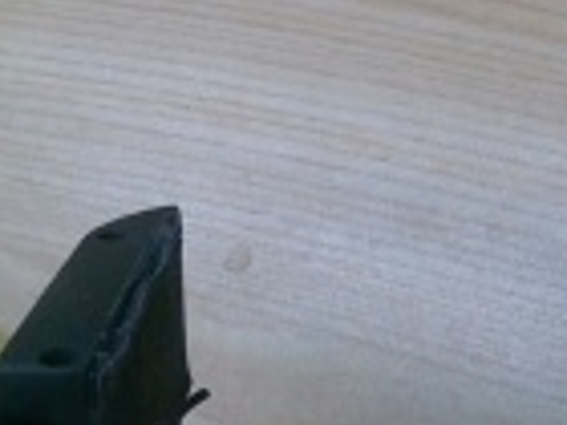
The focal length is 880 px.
distance camera the spot at pixel (423,196)
No need to be exact.
=> 0.16 m
Say how much deeper the spot at pixel (91,107) sits than the spot at pixel (459,220). No need to be exact.
=> 0.03 m
Give me the direct distance from the spot at pixel (423,196) to the spot at pixel (293,103). No need to be exact.
=> 0.03 m
